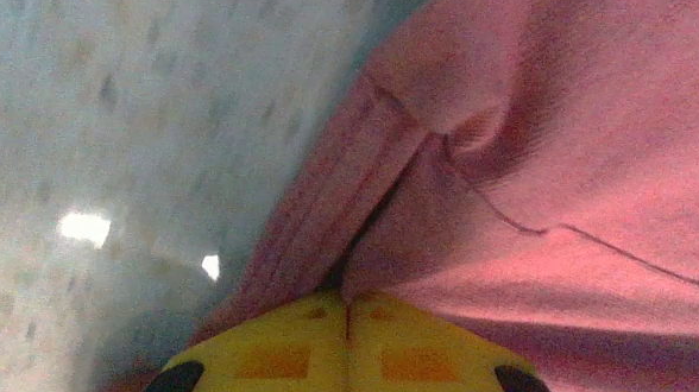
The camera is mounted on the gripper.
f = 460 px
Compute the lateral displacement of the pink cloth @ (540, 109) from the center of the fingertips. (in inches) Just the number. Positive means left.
-1.2
